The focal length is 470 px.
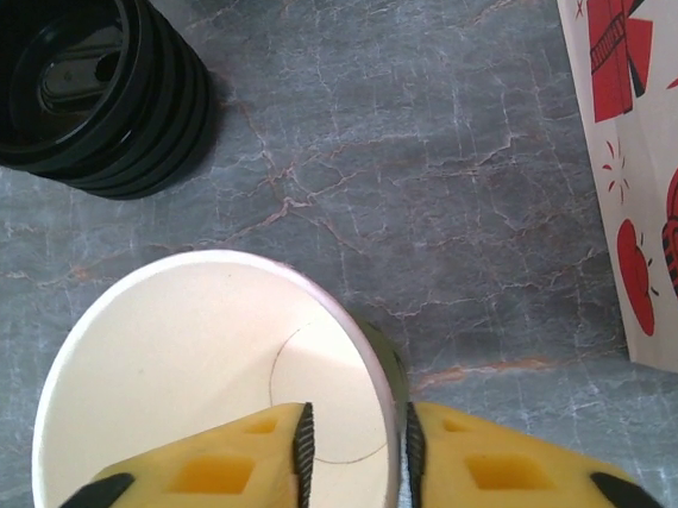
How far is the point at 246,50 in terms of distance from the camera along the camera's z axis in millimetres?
245

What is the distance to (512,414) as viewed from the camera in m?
0.184

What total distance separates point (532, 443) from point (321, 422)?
0.140 m

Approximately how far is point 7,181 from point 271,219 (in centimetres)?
17.3

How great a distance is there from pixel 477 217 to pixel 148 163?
145 mm

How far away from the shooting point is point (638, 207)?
14.5 cm

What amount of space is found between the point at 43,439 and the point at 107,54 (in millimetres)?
155

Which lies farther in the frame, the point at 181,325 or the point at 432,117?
the point at 432,117

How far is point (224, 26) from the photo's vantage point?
251 mm

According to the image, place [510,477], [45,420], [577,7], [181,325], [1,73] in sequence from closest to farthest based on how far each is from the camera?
[510,477]
[45,420]
[181,325]
[577,7]
[1,73]

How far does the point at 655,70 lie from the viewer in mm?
122

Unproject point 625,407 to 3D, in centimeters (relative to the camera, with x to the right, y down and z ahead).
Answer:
(11.0, 5.9, 17.3)

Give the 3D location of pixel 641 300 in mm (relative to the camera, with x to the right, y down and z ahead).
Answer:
(106, 16, 157)

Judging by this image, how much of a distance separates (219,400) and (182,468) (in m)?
0.100

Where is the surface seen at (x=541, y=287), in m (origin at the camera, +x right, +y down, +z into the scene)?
(0.083, 0.014, 0.188)

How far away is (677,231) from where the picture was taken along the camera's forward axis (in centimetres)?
12.2

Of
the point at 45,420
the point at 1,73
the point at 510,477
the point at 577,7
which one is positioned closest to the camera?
the point at 510,477

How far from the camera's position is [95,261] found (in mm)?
253

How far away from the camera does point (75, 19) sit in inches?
8.32

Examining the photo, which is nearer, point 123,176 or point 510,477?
point 510,477

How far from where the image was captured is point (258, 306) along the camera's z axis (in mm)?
151

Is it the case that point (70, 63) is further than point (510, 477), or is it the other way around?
point (70, 63)

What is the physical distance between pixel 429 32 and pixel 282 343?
0.159m
